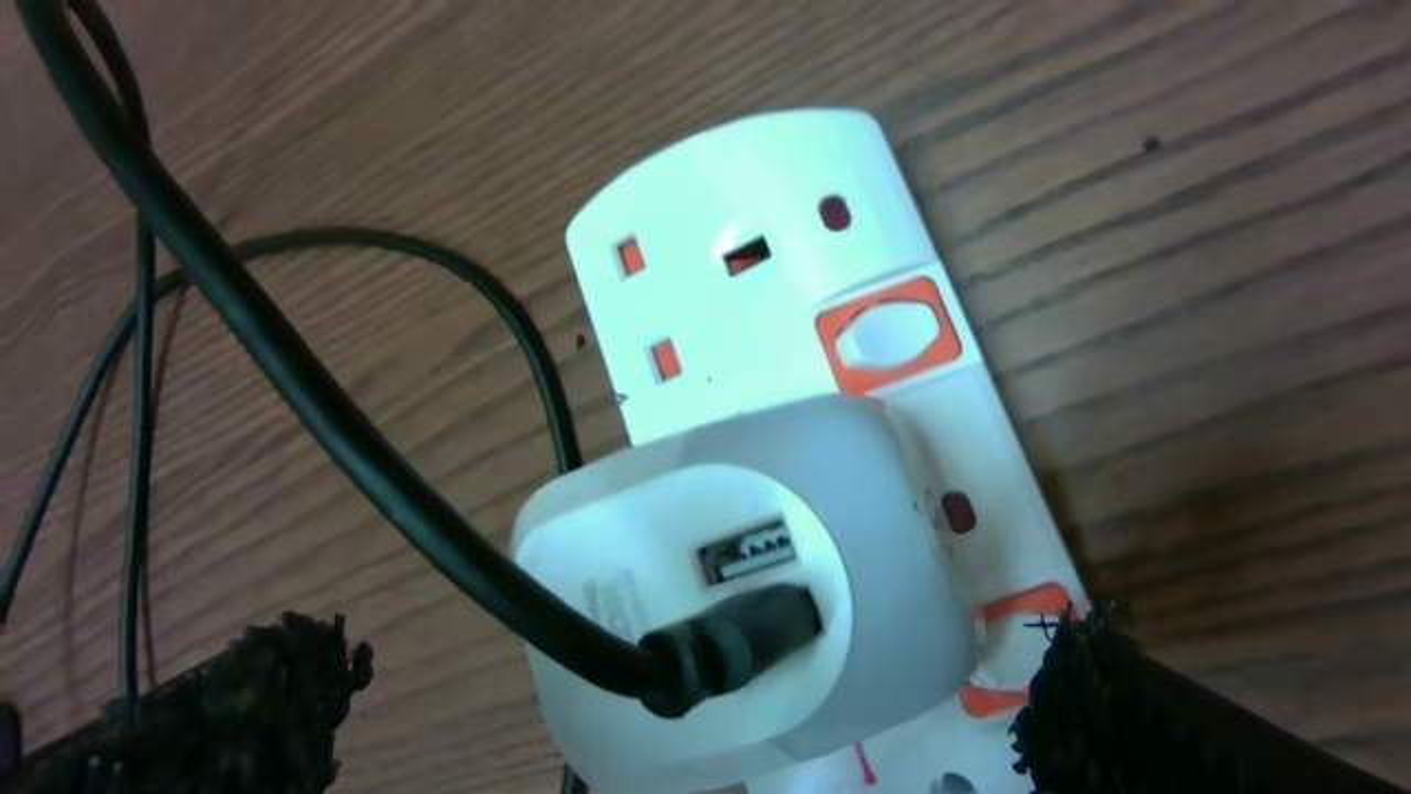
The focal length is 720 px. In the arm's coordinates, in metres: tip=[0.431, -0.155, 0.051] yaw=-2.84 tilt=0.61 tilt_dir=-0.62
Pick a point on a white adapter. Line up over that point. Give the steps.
White adapter: at (858, 530)
Spot straight below the gripper: (809, 573)
Offset right in the picture: about 0.021 m
Offset up in the picture: about 0.018 m
Picture right, in the arm's axes = (cos(yaw), sin(yaw)) = (cos(-2.84), sin(-2.84)) = (-0.955, -0.297)
Picture up, in the arm's axes = (-sin(yaw), cos(yaw)) = (0.297, -0.955)
Move = offset right * picture right + offset up * picture up = 0.021 * (-0.955, -0.297) + 0.018 * (0.297, -0.955) = (-0.015, -0.023) m
New position = tip + move = (0.431, -0.155) + (-0.015, -0.023) = (0.416, -0.178) m
Length of the move = sqrt((-0.015)^2 + (-0.023)^2) = 0.027 m
Lined up to begin with (within 0.02 m)? 0.027 >= 0.02, so no
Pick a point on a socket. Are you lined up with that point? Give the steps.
Socket: at (750, 243)
Spot straight below the gripper: (809, 573)
Offset right in the picture: about -0.004 m
Offset up in the picture: about 0.064 m
Picture right, in the arm's axes = (cos(yaw), sin(yaw)) = (cos(-2.84), sin(-2.84)) = (-0.955, -0.297)
Picture up, in the arm's axes = (-sin(yaw), cos(yaw)) = (0.297, -0.955)
Move = offset right * picture right + offset up * picture up = -0.004 * (-0.955, -0.297) + 0.064 * (0.297, -0.955) = (0.023, -0.060) m
New position = tip + move = (0.431, -0.155) + (0.023, -0.060) = (0.454, -0.215) m
Length of the move = sqrt(0.023^2 + (-0.060)^2) = 0.064 m
Lined up (within 0.02 m)? 0.064 >= 0.02, so no
